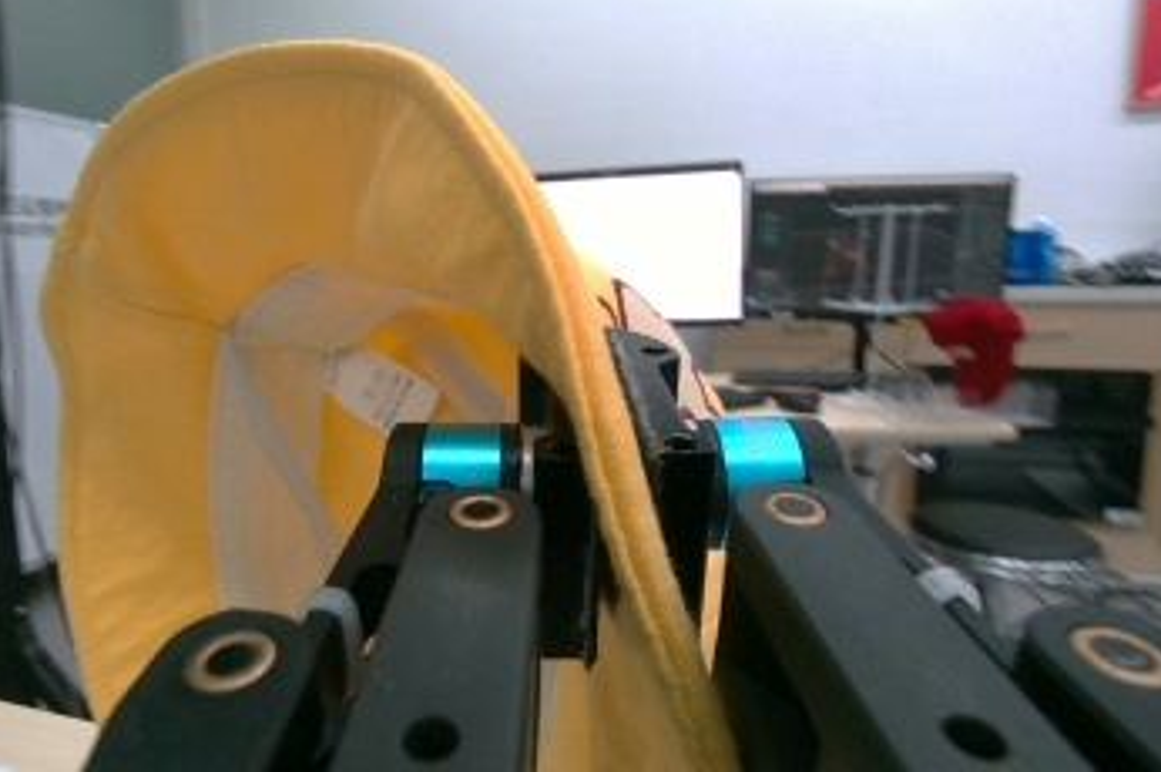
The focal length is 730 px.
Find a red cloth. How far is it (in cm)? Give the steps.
Pixel: (978, 337)
Edge pixels: (960, 296), (1005, 386)
Apparent size = sqrt((1005 - 960)^2 + (386 - 296)^2) = 101 px
True size ≈ 18.6 cm
Depth = focal length * true size / apparent size = 730 * 18.6 / 101 = 134.4 cm
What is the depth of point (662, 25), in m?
2.745
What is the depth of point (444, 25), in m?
2.971
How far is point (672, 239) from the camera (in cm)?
168.0
